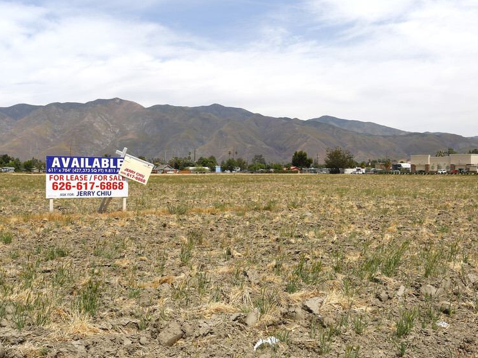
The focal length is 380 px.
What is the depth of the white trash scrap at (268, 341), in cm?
455.5
